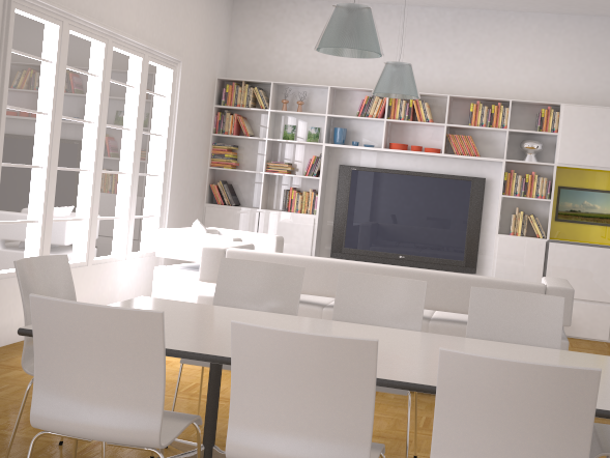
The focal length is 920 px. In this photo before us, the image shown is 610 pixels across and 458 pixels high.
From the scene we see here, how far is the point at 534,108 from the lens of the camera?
10.1m

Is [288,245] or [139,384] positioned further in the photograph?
[288,245]

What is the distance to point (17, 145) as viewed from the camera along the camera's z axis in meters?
6.61

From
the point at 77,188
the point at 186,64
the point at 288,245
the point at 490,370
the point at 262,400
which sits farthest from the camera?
the point at 288,245

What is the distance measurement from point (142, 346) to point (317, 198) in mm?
7442

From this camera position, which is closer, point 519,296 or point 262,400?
point 262,400

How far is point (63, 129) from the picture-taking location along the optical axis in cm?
726

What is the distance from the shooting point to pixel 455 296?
6263 millimetres

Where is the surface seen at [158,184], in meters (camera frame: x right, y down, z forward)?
(-1.48, -0.45, 9.33)

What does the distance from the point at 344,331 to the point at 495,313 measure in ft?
3.11

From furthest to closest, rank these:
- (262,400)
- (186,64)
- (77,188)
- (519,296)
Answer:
(186,64) > (77,188) > (519,296) > (262,400)

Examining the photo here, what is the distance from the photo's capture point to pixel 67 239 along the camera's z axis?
7.54 meters

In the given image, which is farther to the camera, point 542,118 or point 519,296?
point 542,118

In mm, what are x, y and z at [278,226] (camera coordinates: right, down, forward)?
(-306, -31, 10456)

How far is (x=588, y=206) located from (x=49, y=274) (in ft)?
23.5

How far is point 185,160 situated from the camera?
389 inches

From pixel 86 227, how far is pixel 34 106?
1.35m

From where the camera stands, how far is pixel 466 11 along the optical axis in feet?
33.8

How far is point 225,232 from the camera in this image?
29.6 feet

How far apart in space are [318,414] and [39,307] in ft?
3.24

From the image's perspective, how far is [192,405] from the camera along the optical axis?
18.0 feet

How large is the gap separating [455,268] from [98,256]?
4099mm

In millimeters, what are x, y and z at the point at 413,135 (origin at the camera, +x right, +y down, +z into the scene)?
(1235, -1065, 10389)
